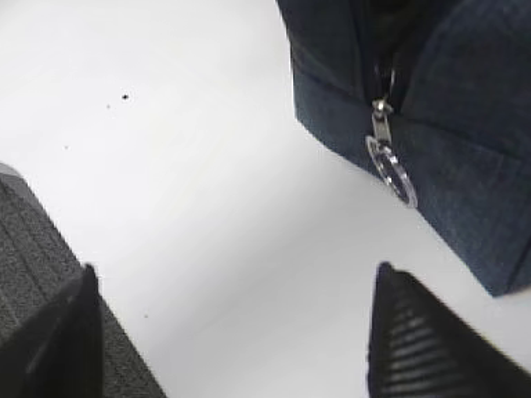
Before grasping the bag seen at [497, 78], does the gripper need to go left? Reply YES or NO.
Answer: NO
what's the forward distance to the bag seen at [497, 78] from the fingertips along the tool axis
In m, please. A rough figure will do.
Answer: Around 0.08 m
